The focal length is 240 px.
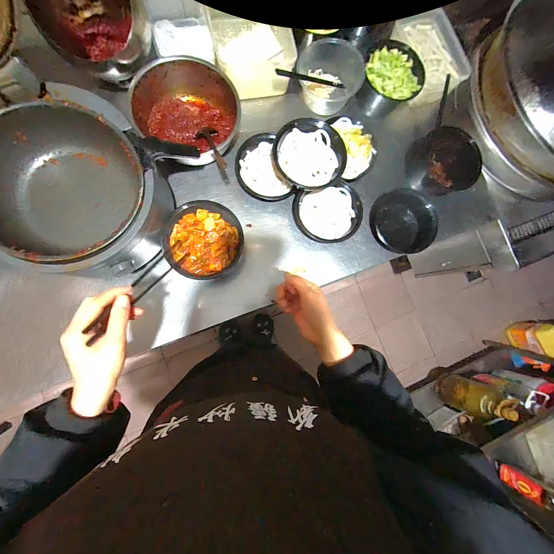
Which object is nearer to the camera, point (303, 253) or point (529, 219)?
point (303, 253)

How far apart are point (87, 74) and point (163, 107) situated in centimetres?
16.8

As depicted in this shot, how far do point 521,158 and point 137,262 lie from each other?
1113 millimetres

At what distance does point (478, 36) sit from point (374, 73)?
64.8 cm

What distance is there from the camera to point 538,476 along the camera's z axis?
3.255 ft

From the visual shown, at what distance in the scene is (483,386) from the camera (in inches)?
53.20

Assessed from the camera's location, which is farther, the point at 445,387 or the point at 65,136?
the point at 445,387

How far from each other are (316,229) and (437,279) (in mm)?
1562

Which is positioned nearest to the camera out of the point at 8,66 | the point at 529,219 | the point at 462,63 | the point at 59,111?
the point at 8,66

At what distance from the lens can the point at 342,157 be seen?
1.846 ft

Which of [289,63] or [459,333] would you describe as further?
[459,333]

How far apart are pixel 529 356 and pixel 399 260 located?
43.46 inches

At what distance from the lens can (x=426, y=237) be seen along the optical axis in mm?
647

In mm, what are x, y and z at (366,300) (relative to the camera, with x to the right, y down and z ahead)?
(582, 155, 1544)

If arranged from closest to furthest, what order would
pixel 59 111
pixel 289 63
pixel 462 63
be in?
pixel 59 111, pixel 289 63, pixel 462 63

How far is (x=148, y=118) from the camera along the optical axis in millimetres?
582

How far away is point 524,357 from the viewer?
1.60m

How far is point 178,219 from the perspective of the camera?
52.5 cm

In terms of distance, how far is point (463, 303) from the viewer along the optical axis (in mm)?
1728

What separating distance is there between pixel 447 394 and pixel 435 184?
1251 mm

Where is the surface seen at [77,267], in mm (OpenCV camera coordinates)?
(-344, -16, 408)

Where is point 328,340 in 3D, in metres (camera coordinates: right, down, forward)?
(0.081, 0.101, 0.377)

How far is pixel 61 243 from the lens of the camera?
50.5 cm
